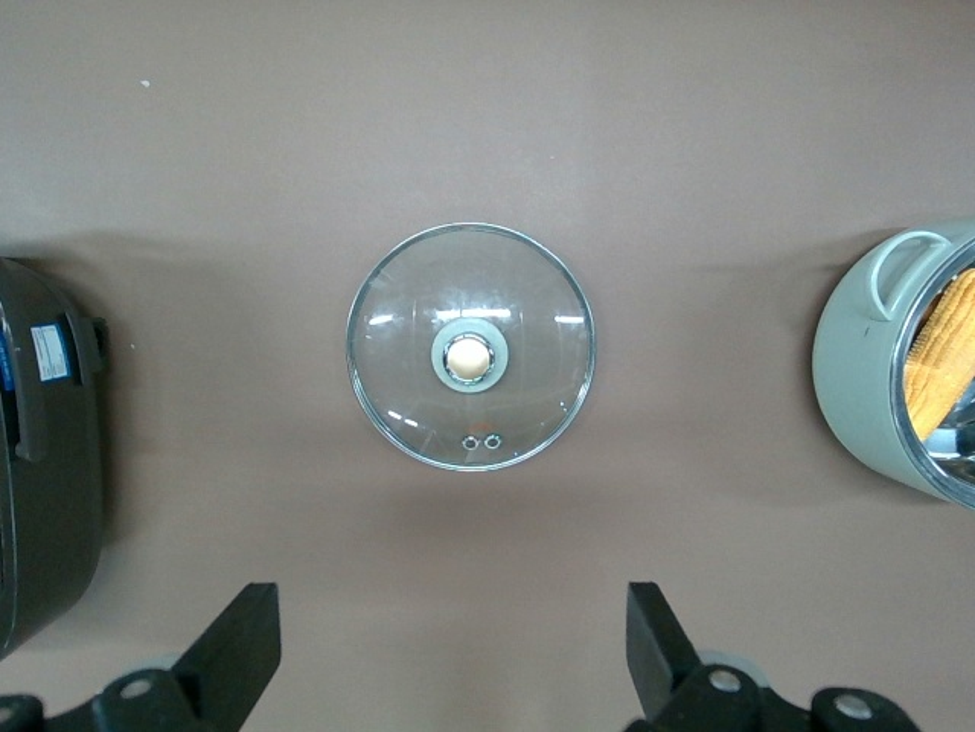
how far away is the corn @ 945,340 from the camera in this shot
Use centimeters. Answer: The corn @ 945,340 appears at a camera distance of 49.6 cm.
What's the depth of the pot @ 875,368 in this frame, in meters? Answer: The pot @ 875,368 appears at a camera distance of 0.459 m.
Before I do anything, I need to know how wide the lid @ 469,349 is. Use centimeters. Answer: Edge to edge, the lid @ 469,349 spans 23.6 cm.
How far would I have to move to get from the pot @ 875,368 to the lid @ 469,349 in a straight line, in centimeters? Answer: The estimated distance from the lid @ 469,349 to the pot @ 875,368 is 32.4 cm.
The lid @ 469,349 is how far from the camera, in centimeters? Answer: Seen from the camera, the lid @ 469,349 lies at a depth of 51.3 cm.
